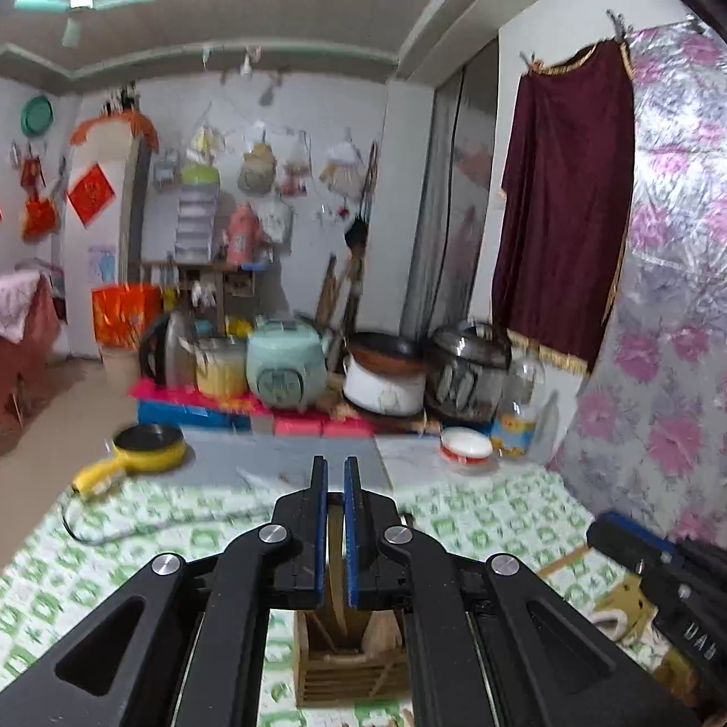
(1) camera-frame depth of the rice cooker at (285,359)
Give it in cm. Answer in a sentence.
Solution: The distance between the lens and the rice cooker at (285,359) is 81.6 cm.
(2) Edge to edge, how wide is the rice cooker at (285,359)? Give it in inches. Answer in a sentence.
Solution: The real width of the rice cooker at (285,359) is roughly 7.8 in.
